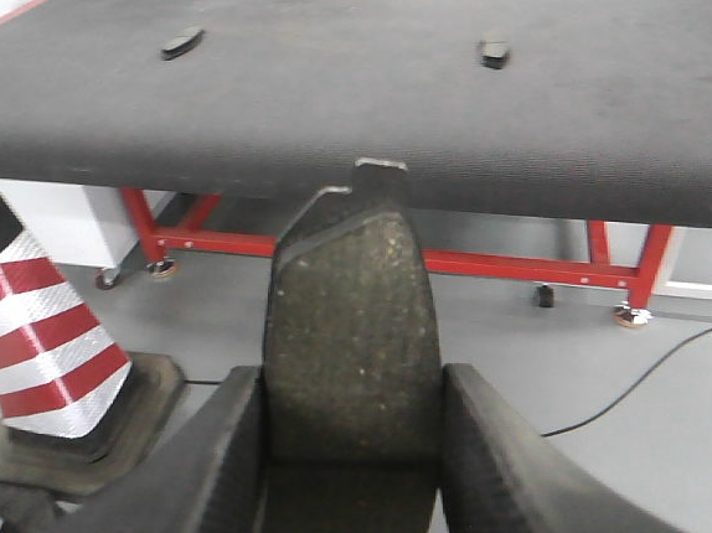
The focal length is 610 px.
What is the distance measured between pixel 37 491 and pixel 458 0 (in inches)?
49.24

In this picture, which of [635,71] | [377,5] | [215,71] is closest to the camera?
[635,71]

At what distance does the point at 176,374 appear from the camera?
4.966 feet

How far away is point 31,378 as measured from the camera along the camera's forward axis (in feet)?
4.013

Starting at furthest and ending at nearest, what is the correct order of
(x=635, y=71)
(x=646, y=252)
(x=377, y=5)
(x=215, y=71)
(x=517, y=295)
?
(x=517, y=295) > (x=646, y=252) > (x=377, y=5) > (x=215, y=71) > (x=635, y=71)

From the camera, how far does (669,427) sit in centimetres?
138.9

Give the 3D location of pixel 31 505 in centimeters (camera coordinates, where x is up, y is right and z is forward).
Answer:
(-47.6, -64.5, 123.1)

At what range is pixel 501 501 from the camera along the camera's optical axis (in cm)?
7.8

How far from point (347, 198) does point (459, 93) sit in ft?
2.293

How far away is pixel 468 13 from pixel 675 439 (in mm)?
1018

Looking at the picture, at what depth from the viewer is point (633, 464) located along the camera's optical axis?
132.4cm

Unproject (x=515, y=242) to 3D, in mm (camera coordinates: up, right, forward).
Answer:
(74, 487, 1877)

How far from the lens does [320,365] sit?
113 mm

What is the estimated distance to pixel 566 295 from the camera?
1.698 metres

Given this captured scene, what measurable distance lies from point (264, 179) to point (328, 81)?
183 millimetres

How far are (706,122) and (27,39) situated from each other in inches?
40.94

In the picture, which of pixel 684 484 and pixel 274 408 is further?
pixel 684 484

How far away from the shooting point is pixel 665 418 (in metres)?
1.406

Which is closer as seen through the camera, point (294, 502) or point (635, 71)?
point (294, 502)

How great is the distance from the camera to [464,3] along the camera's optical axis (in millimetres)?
1019

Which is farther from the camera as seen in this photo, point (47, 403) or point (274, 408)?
point (47, 403)

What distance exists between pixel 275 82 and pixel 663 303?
1279mm

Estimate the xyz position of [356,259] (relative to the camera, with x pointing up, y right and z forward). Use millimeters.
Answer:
(1, 0, 114)
